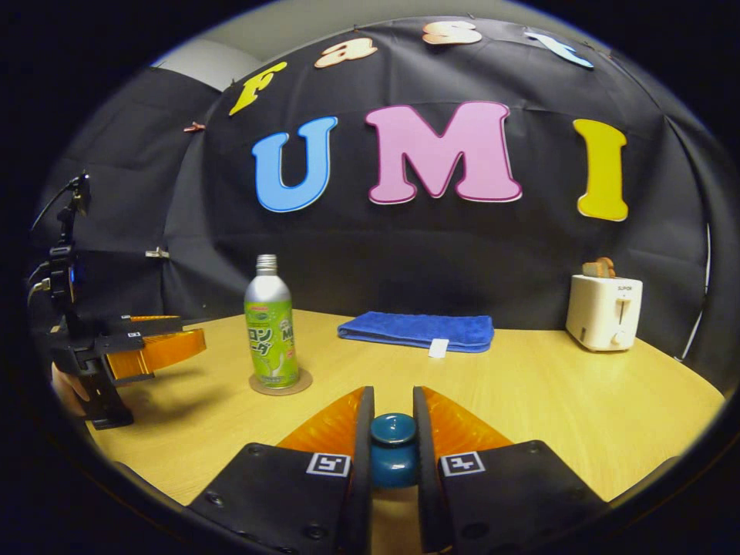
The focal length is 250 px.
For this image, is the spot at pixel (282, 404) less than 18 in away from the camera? yes
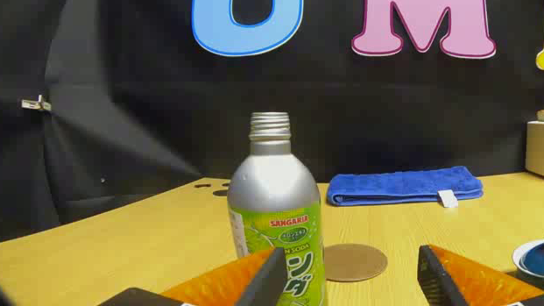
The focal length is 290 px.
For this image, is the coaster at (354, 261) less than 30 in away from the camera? yes
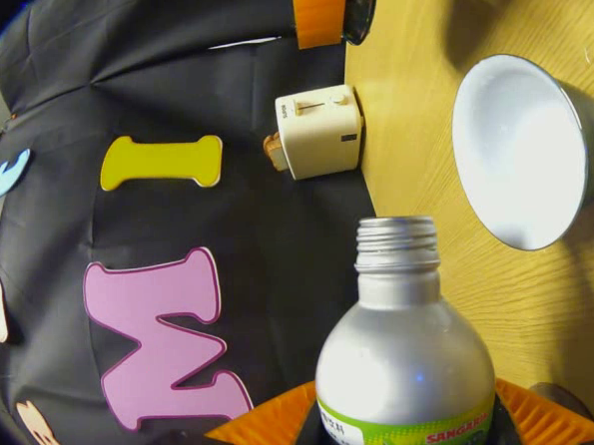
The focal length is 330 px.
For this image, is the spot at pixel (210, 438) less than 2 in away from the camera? no
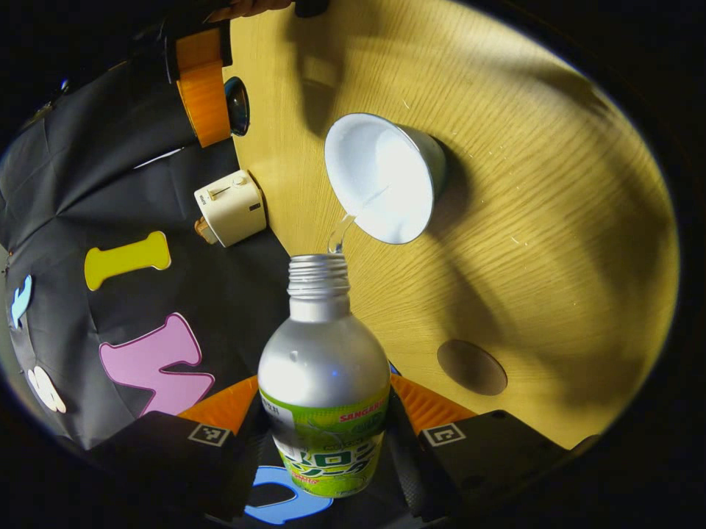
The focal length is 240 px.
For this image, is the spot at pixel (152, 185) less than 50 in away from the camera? yes
